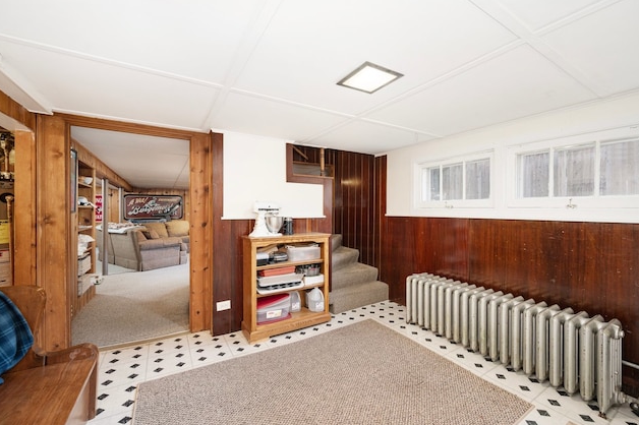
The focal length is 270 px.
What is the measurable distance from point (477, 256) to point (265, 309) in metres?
2.32

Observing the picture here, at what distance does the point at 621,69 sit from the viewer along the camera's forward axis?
62.4 inches

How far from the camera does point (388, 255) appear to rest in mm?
3928

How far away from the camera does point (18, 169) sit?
220 centimetres

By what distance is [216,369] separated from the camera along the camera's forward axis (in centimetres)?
224

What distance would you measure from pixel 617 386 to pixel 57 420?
3159 millimetres

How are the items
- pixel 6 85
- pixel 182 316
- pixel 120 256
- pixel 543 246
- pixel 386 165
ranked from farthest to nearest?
pixel 120 256
pixel 386 165
pixel 182 316
pixel 543 246
pixel 6 85

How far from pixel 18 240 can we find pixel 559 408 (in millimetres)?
4248

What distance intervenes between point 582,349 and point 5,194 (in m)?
4.62

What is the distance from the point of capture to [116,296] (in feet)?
13.6

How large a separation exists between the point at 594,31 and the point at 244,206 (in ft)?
9.31

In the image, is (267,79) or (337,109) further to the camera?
(337,109)

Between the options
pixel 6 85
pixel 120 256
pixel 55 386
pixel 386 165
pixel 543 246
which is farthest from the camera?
pixel 120 256

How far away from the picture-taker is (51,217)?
2331 mm

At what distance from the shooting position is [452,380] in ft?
6.85

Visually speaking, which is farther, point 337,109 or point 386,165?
point 386,165

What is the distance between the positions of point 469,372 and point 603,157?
6.65 feet

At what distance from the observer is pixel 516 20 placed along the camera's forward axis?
118 cm

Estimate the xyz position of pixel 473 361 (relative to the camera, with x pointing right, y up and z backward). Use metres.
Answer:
(1.37, -1.32, -2.37)

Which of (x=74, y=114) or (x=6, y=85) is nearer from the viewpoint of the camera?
(x=6, y=85)

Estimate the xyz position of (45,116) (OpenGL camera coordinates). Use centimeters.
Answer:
(-235, 82, -231)

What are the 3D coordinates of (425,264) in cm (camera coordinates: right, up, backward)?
(134, -66, -339)

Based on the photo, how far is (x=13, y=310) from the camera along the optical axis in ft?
4.70
